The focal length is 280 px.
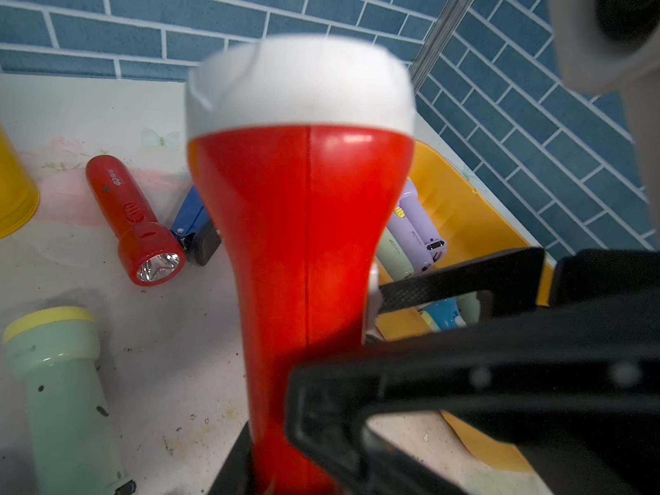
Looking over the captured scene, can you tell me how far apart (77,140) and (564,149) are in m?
0.766

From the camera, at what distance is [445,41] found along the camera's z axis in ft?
2.224

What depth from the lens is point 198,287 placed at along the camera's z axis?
24.5 centimetres

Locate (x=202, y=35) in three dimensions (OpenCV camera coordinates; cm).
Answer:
(-18.7, -28.7, 40.5)

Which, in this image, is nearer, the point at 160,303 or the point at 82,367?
the point at 82,367

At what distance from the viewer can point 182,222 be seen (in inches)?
9.67

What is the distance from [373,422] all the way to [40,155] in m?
0.397

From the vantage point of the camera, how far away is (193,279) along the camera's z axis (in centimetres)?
24.8

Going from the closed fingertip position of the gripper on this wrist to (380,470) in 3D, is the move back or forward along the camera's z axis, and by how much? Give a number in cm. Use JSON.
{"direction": "back", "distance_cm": 3.8}

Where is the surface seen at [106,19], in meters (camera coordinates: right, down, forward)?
(-0.275, -0.262, 0.333)

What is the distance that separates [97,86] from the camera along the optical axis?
33.1 cm

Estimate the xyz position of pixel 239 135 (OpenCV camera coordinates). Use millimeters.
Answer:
(-16, -18, 48)

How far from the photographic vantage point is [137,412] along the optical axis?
178 millimetres

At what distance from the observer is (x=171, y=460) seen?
17.2cm

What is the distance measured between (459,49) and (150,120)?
25.74 inches

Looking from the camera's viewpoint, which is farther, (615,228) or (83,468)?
(615,228)

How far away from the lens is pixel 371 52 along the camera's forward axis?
0.173 feet

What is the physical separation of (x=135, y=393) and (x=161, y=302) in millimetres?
69

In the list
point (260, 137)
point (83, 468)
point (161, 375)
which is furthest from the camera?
point (161, 375)

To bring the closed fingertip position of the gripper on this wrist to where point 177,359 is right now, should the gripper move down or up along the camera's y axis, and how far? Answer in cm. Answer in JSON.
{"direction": "down", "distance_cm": 2.7}

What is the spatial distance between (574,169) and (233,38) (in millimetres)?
638

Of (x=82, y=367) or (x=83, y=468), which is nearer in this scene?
(x=83, y=468)

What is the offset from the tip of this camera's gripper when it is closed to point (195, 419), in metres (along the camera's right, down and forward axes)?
(-0.091, 0.063, 0.099)

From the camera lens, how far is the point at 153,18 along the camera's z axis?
1.178 feet

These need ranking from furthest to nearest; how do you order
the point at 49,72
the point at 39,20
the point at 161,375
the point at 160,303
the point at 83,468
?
the point at 49,72
the point at 39,20
the point at 160,303
the point at 161,375
the point at 83,468

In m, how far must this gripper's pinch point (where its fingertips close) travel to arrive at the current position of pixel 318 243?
0.069
